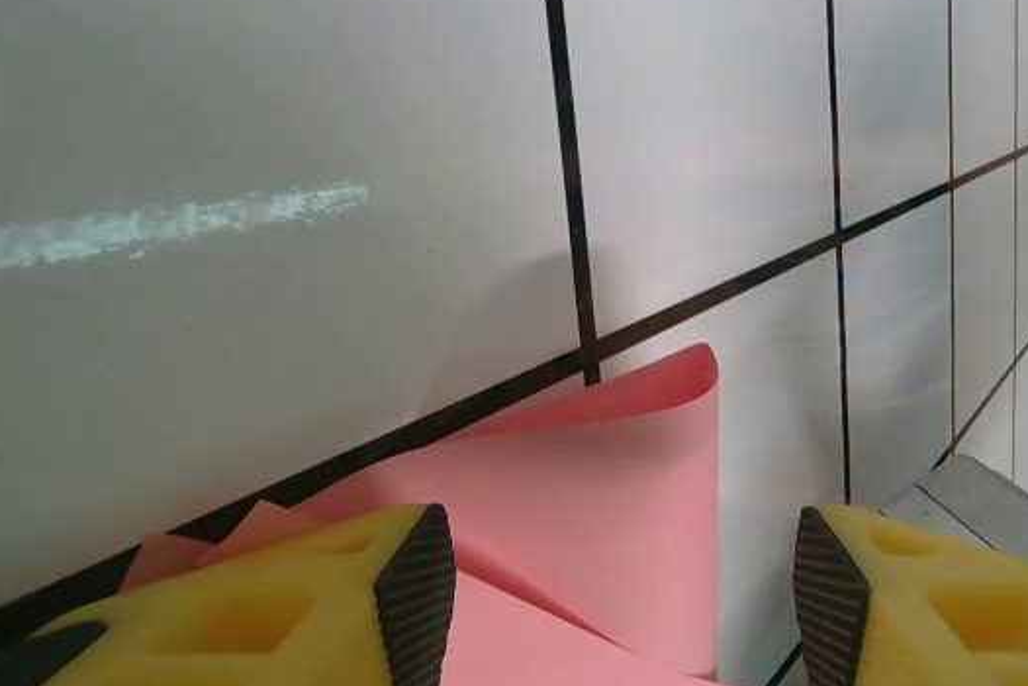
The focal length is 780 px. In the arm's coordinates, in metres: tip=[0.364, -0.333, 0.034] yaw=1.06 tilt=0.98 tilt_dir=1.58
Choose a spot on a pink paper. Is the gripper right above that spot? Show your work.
Pink paper: pixel (582, 498)
Where the gripper would land: (501, 501)
Error right in the image ≈ 0.016 m
Error up in the image ≈ -0.004 m
Image right, in the arm's axes = (cos(yaw), sin(yaw)) = (cos(1.06), sin(1.06)) = (0.489, 0.872)
Image up, in the arm's axes = (-sin(yaw), cos(yaw)) = (-0.872, 0.489)
Move = error right · image right + error up · image up = 0.016 · (0.489, 0.872) + (-0.004) · (-0.872, 0.489) = (0.011, 0.012) m
Goal = tip + move = (0.364, -0.333) + (0.011, 0.012) = (0.375, -0.321) m
Length of the move = √(0.011² + 0.012²) = 0.016 m
Lined up (within 0.02 m)? 0.016 < 0.02, so yes
